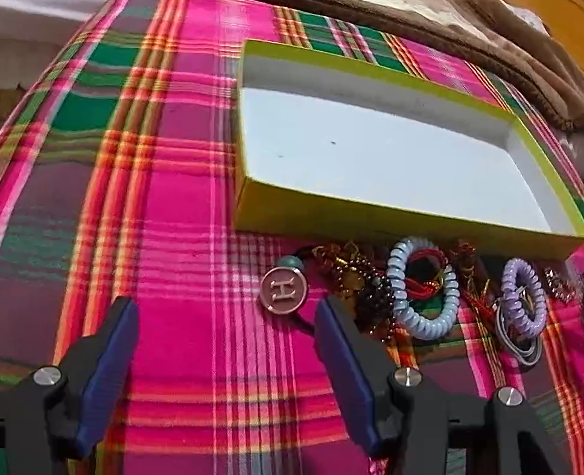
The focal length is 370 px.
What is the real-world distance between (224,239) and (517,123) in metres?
0.317

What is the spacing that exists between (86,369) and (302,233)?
12.6 cm

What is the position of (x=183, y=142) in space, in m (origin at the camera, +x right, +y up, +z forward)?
(-0.062, 0.055, 0.203)

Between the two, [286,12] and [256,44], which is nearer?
[256,44]

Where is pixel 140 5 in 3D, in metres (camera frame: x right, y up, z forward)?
(-0.149, 0.242, 0.307)

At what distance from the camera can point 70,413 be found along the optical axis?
2.46 inches

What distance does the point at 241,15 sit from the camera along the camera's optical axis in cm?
33.8

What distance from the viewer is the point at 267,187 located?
0.156 metres

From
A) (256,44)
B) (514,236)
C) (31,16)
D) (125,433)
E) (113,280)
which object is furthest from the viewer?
(31,16)

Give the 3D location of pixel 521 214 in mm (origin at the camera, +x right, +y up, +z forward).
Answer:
(195, 14, 268)

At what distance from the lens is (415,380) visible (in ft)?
0.270

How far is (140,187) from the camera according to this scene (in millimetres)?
175

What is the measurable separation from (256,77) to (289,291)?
176 millimetres

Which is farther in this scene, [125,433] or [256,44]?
[256,44]

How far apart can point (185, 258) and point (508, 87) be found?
0.531 metres

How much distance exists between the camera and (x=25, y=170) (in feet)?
0.511

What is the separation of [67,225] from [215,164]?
0.286 feet

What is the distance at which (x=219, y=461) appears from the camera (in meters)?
0.117

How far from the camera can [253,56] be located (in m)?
0.249

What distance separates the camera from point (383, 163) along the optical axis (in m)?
0.242

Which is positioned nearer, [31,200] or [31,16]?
[31,200]

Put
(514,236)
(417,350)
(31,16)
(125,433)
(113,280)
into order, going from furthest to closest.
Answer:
1. (31,16)
2. (514,236)
3. (417,350)
4. (113,280)
5. (125,433)

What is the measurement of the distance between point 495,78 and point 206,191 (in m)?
0.492
